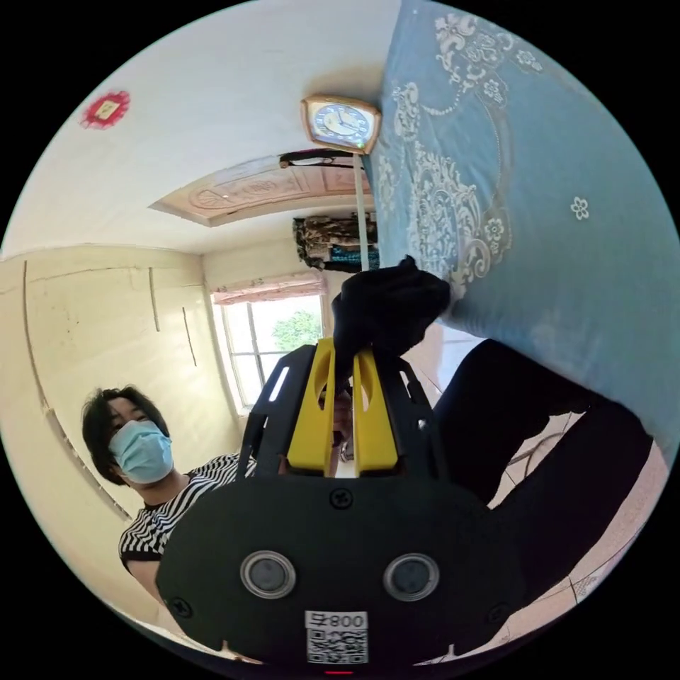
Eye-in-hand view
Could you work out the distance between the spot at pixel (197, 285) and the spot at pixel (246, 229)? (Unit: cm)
146.3
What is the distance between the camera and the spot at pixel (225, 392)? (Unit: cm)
378.2
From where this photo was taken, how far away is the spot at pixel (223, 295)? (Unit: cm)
311.0
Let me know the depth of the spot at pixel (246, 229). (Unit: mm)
2229
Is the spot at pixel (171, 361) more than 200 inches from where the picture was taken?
No.
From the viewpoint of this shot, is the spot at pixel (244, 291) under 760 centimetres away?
Yes.
